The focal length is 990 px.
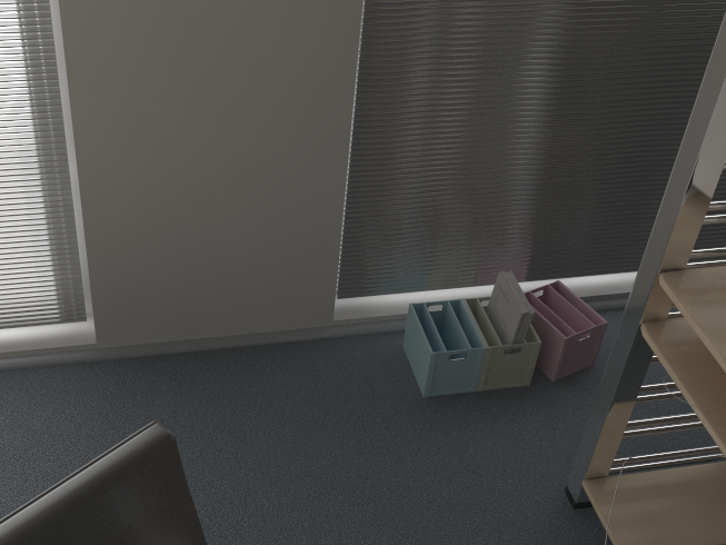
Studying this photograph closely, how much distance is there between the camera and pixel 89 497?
59.8 inches

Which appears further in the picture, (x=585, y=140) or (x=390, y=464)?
(x=585, y=140)

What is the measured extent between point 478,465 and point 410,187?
2.96 feet

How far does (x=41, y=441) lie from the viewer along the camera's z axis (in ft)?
9.56

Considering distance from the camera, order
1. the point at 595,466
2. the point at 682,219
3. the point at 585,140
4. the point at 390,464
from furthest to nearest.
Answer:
the point at 585,140, the point at 390,464, the point at 595,466, the point at 682,219

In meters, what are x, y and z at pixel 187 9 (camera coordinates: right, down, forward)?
(-0.46, -0.69, 2.56)

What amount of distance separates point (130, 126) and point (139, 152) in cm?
9

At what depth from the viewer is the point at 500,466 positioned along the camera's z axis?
119 inches

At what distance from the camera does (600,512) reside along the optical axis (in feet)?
8.97

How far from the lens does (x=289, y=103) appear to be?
2816 mm

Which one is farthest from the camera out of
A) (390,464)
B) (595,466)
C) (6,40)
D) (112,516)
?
(390,464)

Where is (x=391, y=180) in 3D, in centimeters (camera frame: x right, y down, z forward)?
(9, -29, 317)

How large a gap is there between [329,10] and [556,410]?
1464 mm

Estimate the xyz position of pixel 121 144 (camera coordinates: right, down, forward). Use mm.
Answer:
(-683, -364, 2761)

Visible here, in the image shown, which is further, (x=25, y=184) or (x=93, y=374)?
(x=93, y=374)

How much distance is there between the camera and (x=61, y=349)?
3.17 m

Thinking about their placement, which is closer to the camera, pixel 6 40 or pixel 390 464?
pixel 6 40

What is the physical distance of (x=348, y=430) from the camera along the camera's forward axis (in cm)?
307

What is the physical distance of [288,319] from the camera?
3.33 m

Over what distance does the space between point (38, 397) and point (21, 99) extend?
95 cm

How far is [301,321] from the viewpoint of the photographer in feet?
11.0

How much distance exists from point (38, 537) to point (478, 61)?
78.9 inches

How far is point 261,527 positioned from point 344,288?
952 mm
